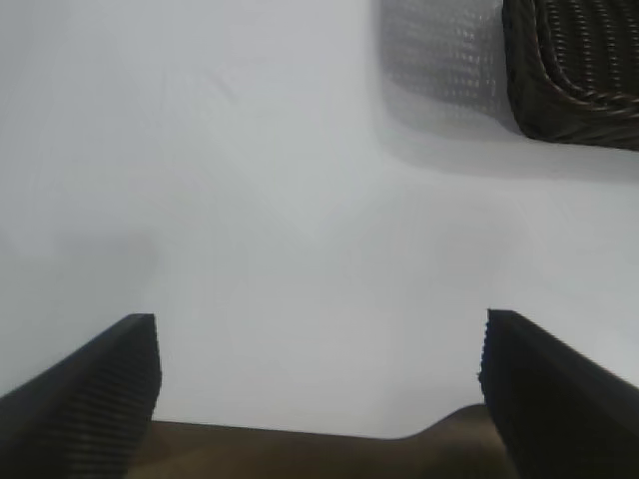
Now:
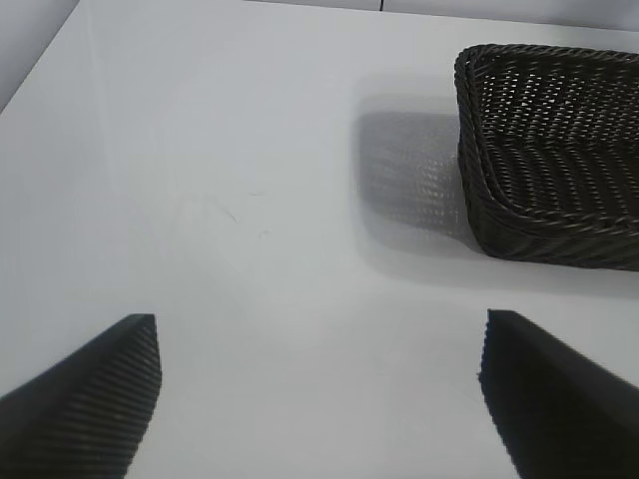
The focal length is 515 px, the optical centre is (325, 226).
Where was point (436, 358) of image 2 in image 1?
[458, 258]
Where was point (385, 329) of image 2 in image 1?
[404, 226]
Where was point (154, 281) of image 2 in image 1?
[143, 170]
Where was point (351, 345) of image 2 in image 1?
[365, 244]
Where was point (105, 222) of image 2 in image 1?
[80, 96]
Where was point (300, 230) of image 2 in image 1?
[308, 106]
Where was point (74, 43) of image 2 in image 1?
out of view
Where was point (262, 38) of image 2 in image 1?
out of view
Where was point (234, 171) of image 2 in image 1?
[228, 29]
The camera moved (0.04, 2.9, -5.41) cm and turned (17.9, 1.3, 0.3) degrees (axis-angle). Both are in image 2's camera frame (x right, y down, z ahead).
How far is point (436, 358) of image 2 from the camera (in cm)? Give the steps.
Same point in image 1: (458, 258)
Lens distortion: small
Corrected for the turn = (458, 258) rotated by (-17.9, -1.3, -0.3) degrees = (455, 427)
Disparity in y = 427 − 358 = 69 px
Pixels from centre = 427 − 226 = 201 px
Depth = (focal length × move down − pixels from centre × move ahead) / disparity = (515 × 2.9 − 201 × (-5.41)) / 69 = (1493.5 − (-1087.41)) / 69 = 2580.91 / 69 = 37.4 cm
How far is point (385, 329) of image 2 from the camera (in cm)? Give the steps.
Same point in image 1: (404, 226)
Lens distortion: small
Corrected for the turn = (404, 226) rotated by (-17.9, -1.3, -0.3) degrees = (396, 392)
Disparity in y = 392 − 329 = 63 px
Pixels from centre = 392 − 226 = 166 px
Depth = (focal length × move down − pixels from centre × move ahead) / disparity = (515 × 2.9 − 166 × (-5.41)) / 63 = (1493.5 − (-898.06)) / 63 = 2391.56 / 63 = 38.0 cm
